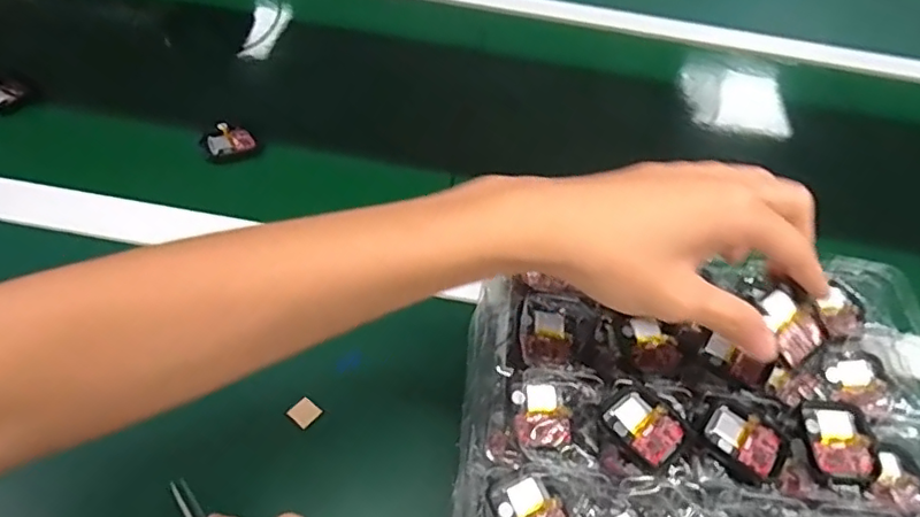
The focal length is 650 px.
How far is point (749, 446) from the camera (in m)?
0.338
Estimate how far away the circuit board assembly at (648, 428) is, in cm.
33.8
